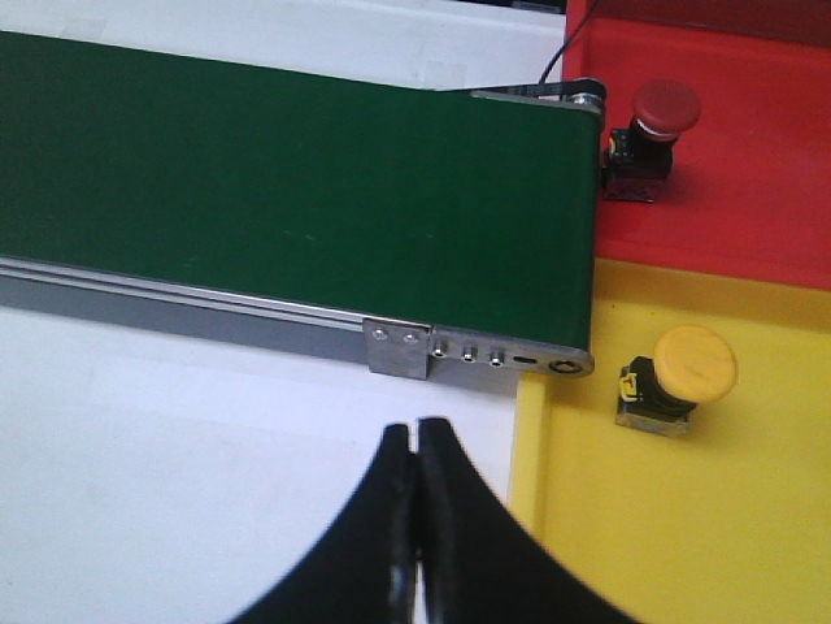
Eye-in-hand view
How far from the tips of my gripper is the red button @ [668, 107], in mm? Number only.
Answer:
316
Please report the up or down distance, in the wrist camera image, between the gripper's pointing line and the yellow tray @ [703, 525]. I need it in mm.
Answer:
down: 157
my fingertips and the yellow button @ [694, 360], less than 120 millimetres apart? (Y/N)
Answer:
N.
Is the yellow tray to the gripper's left or to its right?
Answer:
right
how far is the yellow tray in front of gripper along the direction its pointing
I need it in mm. Number only.
Answer:
175
